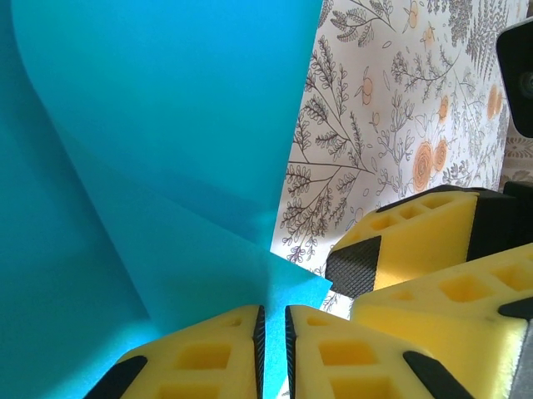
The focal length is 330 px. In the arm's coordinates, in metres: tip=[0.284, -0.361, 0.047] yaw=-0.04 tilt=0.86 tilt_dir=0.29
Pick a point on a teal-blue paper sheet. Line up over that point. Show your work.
Teal-blue paper sheet: at (143, 168)
Spot straight below the gripper: (247, 304)
Gap right in the image ≈ -0.021 m
Gap up in the image ≈ 0.043 m
Image right, in the arm's axes = (cos(yaw), sin(yaw)) = (cos(-0.04), sin(-0.04)) = (0.999, -0.040)
Image up, in the arm's axes = (-sin(yaw), cos(yaw)) = (0.040, 0.999)
Move = gap right · image right + gap up · image up = -0.021 · (0.999, -0.040) + 0.043 · (0.040, 0.999) = (-0.019, 0.044) m
Target = tip + move = (0.284, -0.361) + (-0.019, 0.044) = (0.265, -0.317) m
Length of the move = √((-0.019)² + 0.044²) = 0.048 m
Lined up before moving (within 0.02 m)? 0.048 ≥ 0.02, so no
